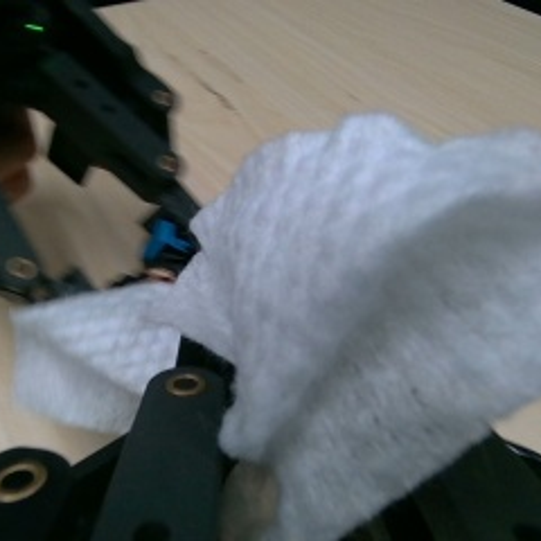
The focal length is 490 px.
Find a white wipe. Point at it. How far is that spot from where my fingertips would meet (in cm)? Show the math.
Where the fingertips would meet: pixel (263, 299), depth: about 11.2 cm
White wipe: pixel (406, 300), depth: about 6.1 cm
Ahead = object depth - fingertip depth = 6.1 - 11.2 = -5.1 cm
Right of the fingertips: about 1.4 cm
Down from the fingertips: about -0.3 cm
Total distance = sqrt(ahead^2 + right^2 + down^2) = sqrt((-5.1)^2 + 1.4^2 + (-0.3)^2) = 5.3 cm
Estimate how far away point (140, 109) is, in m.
0.157
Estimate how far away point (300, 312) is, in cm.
6.8
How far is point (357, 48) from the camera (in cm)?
38.5
